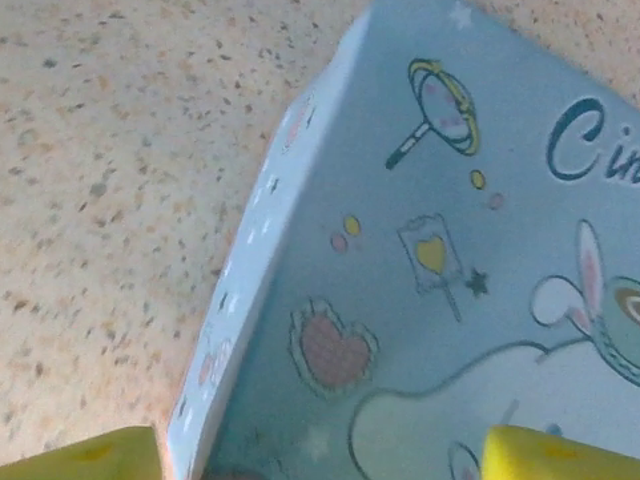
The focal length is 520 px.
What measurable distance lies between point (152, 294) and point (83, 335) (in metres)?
0.023

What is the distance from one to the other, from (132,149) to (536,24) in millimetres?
171

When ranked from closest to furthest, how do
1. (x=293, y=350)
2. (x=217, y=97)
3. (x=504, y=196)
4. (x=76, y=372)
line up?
(x=293, y=350), (x=504, y=196), (x=76, y=372), (x=217, y=97)

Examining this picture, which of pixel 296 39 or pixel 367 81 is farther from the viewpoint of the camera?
pixel 296 39

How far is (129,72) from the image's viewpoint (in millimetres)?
160

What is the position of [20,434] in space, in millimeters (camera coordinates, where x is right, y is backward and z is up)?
(-84, -142, -54)

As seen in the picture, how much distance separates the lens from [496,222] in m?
0.112

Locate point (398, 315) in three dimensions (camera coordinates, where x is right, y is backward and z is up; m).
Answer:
(0.015, -0.102, -0.015)

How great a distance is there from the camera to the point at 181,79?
166 millimetres

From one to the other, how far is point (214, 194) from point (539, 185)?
0.096m

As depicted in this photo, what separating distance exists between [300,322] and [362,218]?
0.92 inches

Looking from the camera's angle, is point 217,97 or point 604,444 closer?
point 604,444

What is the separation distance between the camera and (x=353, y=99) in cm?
10.2

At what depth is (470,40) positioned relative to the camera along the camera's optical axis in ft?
0.372

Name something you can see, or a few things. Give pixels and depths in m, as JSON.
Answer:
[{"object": "tin", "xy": [484, 267], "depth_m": 0.110}]

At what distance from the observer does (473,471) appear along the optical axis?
10.6 centimetres

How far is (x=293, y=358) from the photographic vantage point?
3.65 inches

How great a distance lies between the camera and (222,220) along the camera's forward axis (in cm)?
16.7
